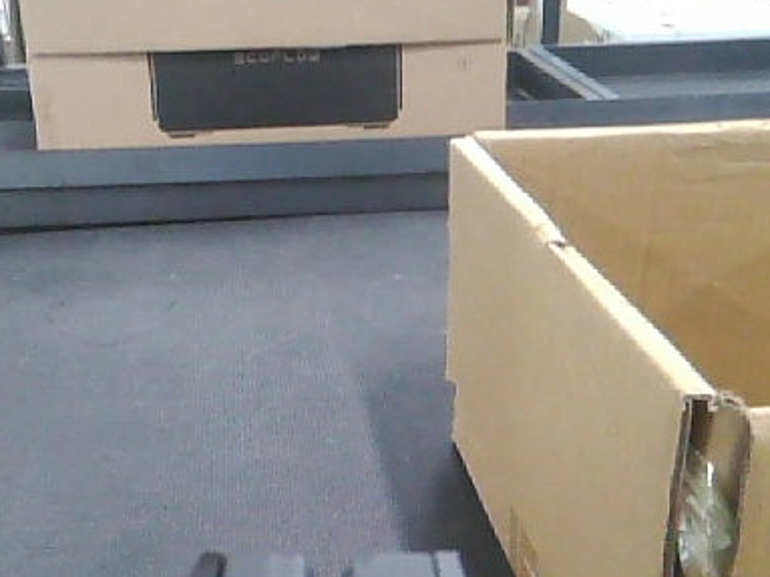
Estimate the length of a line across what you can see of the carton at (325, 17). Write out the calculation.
True span ≈ 49.8 cm
Edge pixels: (23, 27), (508, 11)
Span in the image = √((508 − 23)² + (27 − 11)²) = 485 px
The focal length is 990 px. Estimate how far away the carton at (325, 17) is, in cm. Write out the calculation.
Distance = focal length × true span ÷ span in the image = 990 × 49.8 ÷ 485 = 101.7 cm
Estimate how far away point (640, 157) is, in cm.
53.7
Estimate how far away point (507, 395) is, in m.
0.49
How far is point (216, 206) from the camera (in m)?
1.06
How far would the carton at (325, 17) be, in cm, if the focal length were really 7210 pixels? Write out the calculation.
Distance = focal length × true span ÷ span in the image = 7210 × 49.8 ÷ 485 = 740.3 cm
